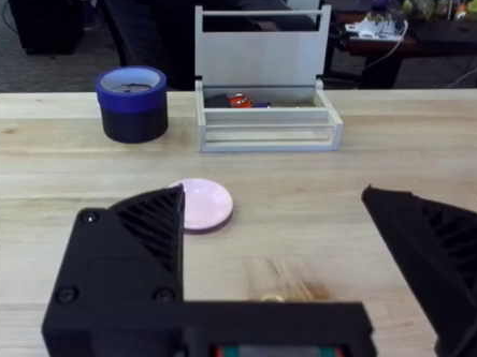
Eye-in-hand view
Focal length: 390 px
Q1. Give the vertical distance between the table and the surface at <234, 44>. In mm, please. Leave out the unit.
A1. 101

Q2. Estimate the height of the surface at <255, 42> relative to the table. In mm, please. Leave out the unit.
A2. 105

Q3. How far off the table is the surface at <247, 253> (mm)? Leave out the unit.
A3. 0

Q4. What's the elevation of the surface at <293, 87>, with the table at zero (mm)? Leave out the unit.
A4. 41

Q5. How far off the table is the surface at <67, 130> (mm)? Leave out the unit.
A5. 0

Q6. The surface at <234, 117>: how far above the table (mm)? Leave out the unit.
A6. 34

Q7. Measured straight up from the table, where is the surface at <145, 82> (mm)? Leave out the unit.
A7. 61

